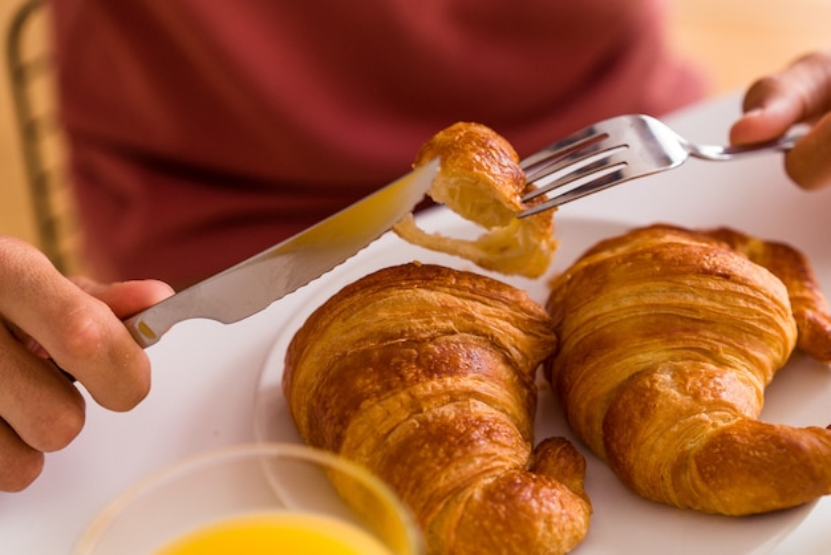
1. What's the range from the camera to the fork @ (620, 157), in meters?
0.598 m or so.
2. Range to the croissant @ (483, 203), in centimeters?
Estimated at 56.7 cm.
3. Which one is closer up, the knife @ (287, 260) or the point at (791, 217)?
The knife @ (287, 260) is closer.
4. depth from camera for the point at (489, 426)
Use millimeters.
Estimated at 524 mm.
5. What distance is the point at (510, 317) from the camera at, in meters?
0.557 m from the camera.
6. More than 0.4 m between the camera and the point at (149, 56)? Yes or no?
yes
